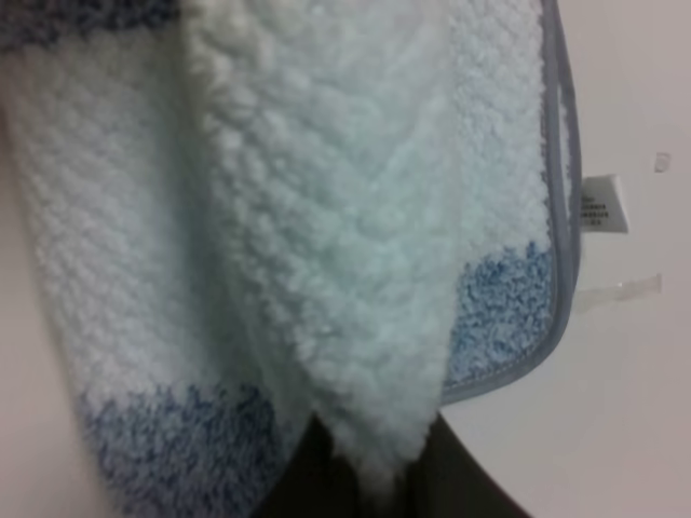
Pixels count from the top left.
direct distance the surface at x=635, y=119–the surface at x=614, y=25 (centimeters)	3.2
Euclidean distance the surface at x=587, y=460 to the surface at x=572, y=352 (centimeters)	4.7
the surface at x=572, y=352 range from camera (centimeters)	24.7
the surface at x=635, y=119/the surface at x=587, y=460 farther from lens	surface at x=587, y=460
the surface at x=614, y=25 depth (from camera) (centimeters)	21.3
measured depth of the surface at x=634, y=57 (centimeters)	21.7
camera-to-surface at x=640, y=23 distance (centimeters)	21.5
